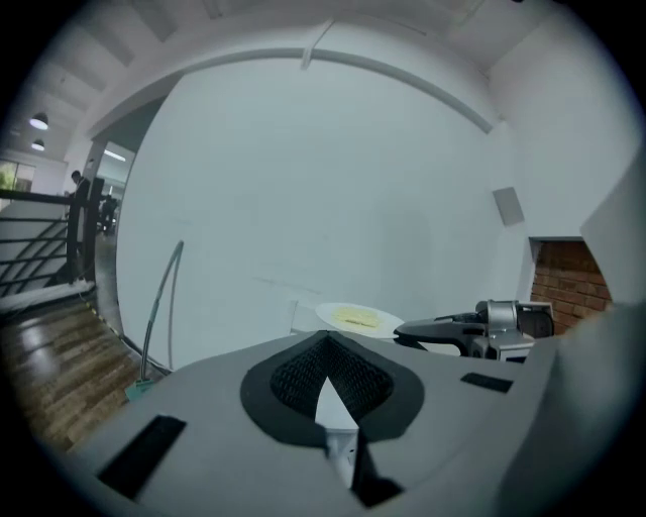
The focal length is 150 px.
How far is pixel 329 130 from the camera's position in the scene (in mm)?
478

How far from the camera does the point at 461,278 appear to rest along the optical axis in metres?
0.551

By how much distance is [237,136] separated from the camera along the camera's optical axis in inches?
18.19

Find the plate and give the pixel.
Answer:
[353,319]

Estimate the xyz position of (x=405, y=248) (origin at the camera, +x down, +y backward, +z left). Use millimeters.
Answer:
(-33, -526, -299)

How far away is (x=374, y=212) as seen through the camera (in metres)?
0.512

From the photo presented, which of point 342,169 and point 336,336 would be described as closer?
point 336,336

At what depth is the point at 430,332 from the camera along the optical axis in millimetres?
143

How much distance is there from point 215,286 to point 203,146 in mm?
588

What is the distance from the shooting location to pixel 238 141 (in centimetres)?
46.5

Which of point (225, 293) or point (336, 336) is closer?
point (336, 336)

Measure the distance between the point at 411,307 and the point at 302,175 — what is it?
2.125 ft

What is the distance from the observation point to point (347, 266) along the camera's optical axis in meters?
0.522

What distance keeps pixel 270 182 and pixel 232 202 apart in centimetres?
15.5

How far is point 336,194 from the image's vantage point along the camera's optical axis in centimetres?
50.1

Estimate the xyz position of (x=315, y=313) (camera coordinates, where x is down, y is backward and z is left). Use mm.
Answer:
(200, -524, 33)

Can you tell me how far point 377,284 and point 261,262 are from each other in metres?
0.417
